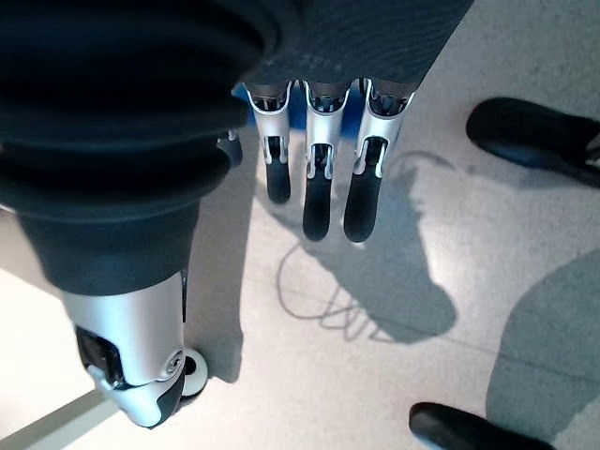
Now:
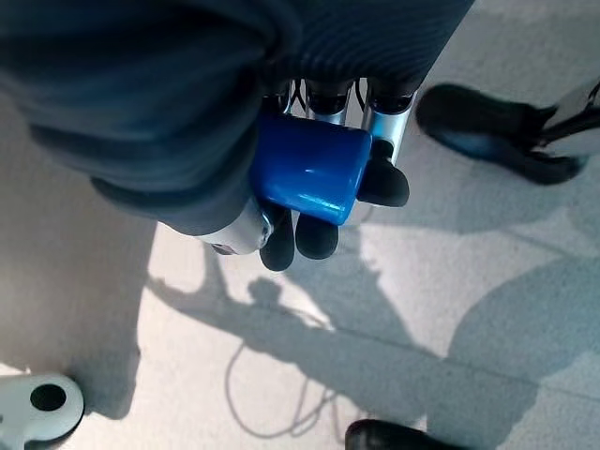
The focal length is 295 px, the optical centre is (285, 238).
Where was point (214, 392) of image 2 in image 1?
[298, 369]
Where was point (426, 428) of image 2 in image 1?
[485, 415]
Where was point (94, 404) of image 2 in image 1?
[214, 371]
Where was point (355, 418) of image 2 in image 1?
[416, 400]
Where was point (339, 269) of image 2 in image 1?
[397, 274]
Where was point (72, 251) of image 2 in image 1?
[193, 261]
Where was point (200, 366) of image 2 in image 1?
[286, 348]
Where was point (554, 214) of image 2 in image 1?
out of view
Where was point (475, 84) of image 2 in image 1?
[531, 92]
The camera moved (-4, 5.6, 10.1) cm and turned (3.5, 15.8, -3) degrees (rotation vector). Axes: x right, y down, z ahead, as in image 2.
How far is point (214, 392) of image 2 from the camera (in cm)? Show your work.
Same point in image 1: (298, 369)
Lens distortion: small
Without the rotation = (298, 369) rotated by (-3.5, -15.8, 3) degrees = (207, 394)
Parallax in x = 207 - 214 = -7 px, too small to triangulate
Estimated depth ≈ 48.4 cm
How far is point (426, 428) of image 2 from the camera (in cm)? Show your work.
Same point in image 1: (485, 415)
Lens distortion: small
Without the rotation = (485, 415) rotated by (-3.5, -15.8, 3) degrees = (379, 423)
Parallax in x = 379 - 426 = -47 px
Pixels from centre = 379 - 285 = 94 px
Depth = (focal length · move right - pixels from centre · move ahead) / parallax = (295 · (-4) - 94 · 10.1) / (-47) = (-1180 - 949.4) / (-47) = -2129.4 / (-47) = 45.3 cm
